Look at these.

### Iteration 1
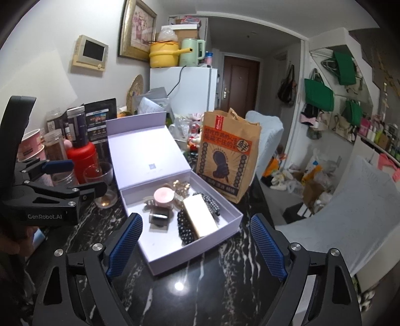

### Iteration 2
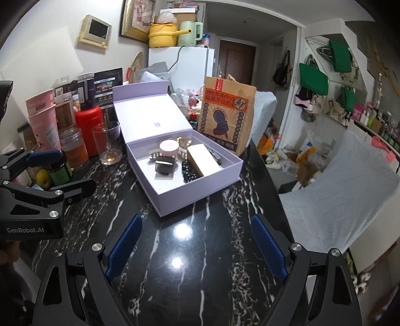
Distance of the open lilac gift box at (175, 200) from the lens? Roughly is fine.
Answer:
I'd estimate 28 centimetres.
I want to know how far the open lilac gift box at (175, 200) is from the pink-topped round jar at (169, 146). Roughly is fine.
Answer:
It's about 16 centimetres.
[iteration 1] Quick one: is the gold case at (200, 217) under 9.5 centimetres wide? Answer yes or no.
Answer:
yes
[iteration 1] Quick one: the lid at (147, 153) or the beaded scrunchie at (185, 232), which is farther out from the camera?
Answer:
The lid, by depth.
